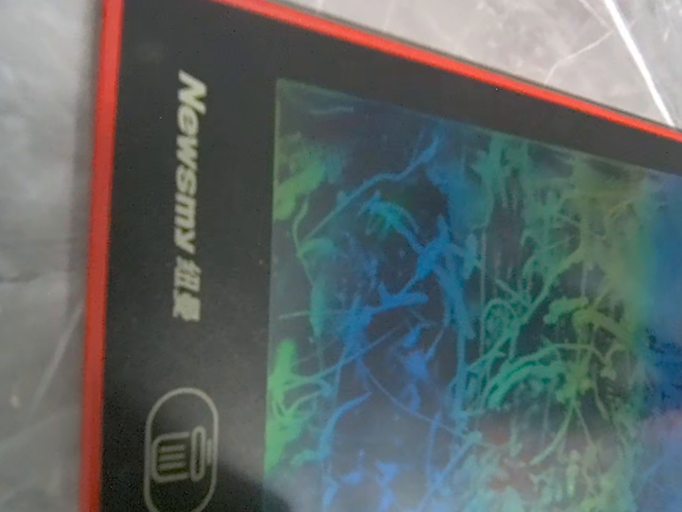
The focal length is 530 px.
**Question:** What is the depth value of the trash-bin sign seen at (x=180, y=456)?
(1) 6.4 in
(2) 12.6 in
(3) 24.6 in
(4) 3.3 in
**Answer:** 4

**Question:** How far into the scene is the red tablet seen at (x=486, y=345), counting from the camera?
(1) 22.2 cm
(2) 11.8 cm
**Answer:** 2

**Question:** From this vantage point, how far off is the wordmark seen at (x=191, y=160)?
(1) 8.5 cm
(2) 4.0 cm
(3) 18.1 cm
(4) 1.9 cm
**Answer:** 1

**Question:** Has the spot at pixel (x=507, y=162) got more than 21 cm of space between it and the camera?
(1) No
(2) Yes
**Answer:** 1

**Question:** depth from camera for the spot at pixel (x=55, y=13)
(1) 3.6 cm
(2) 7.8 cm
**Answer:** 2

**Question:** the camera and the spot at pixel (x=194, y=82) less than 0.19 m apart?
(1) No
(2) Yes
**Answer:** 2

